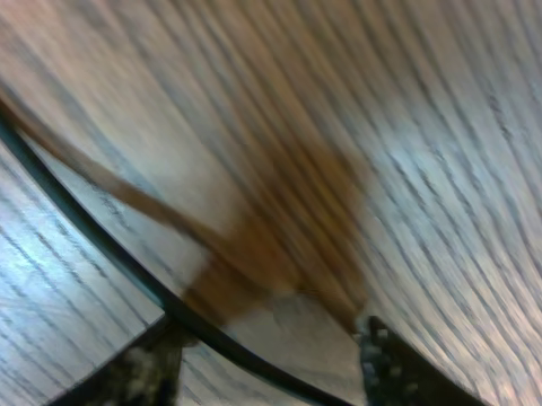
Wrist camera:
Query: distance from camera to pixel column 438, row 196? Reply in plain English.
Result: The picture puts pixel column 438, row 196 at a depth of 89 millimeters.
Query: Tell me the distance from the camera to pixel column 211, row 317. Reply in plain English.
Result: Seen from the camera, pixel column 211, row 317 lies at a depth of 100 millimeters.
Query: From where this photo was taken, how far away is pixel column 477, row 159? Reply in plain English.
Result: From where the picture was taken, pixel column 477, row 159 is about 86 millimeters away.
